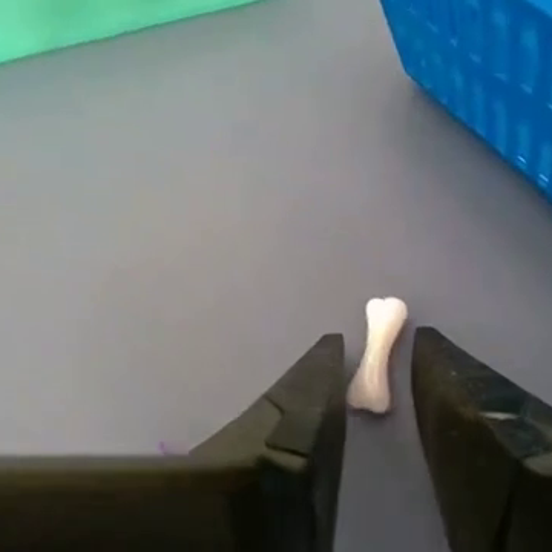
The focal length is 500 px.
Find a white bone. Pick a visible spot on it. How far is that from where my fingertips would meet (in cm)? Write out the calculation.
Where the fingertips would meet: at (386, 359), depth ≈ 10.9 cm
White bone: at (368, 396), depth ≈ 8.8 cm
Ahead = object depth − fingertip depth = 8.8 − 10.9 = -2.1 cm
Right of the fingertips ≈ -0.5 cm
Down from the fingertips ≈ 0.3 cm
Total distance = √(ahead² + right² + down²) = √((-2.1)² + (-0.5)² + 0.3²) = 2.2 cm
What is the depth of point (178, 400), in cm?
10.1
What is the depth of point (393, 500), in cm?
8.8
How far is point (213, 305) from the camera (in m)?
0.108
